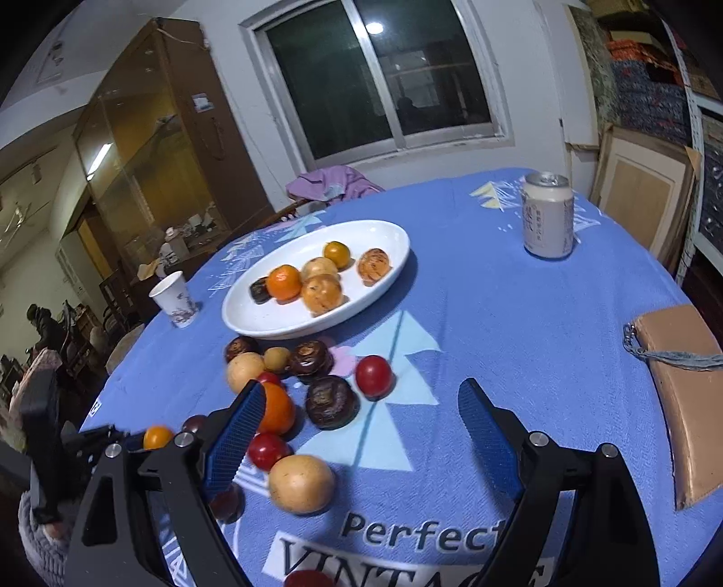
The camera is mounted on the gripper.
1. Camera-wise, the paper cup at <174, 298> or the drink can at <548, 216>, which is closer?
drink can
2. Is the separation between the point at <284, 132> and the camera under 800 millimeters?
No.
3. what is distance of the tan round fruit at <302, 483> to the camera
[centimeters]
13.8
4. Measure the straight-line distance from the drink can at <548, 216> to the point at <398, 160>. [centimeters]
121.2
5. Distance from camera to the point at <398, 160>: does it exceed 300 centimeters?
No.
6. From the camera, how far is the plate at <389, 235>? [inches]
14.6
